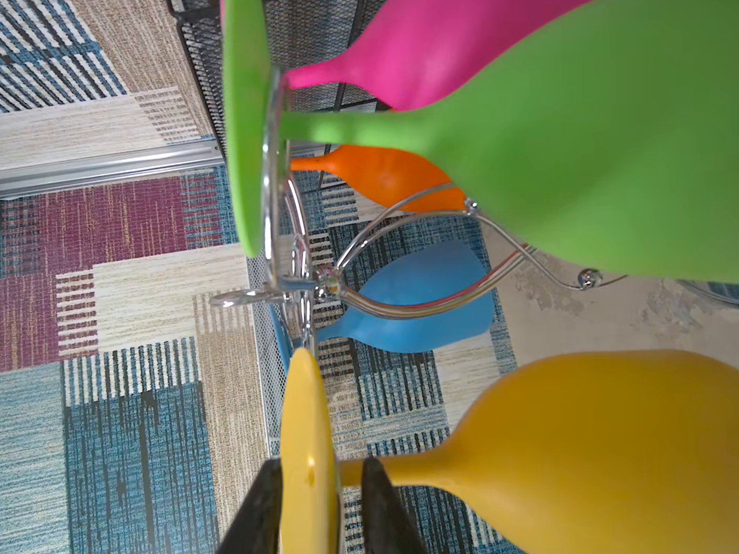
- The surface at (x=25, y=438) — depth?
A. 22.2 cm
B. 47.2 cm
- B.
- Which of the surface at (x=224, y=485) and the surface at (x=573, y=467) is the camera farther from?
A. the surface at (x=573, y=467)
B. the surface at (x=224, y=485)
- B.
- Is the camera more than 7 cm away from the surface at (x=636, y=406)?
A. Yes
B. No
- A.
- Tell me the distance from the viewpoint to the surface at (x=92, y=283).
A. 96.5 cm
B. 53.3 cm
- B.
- does the surface at (x=153, y=401) exceed 110 cm in distance from the camera
A. Yes
B. No
- B.
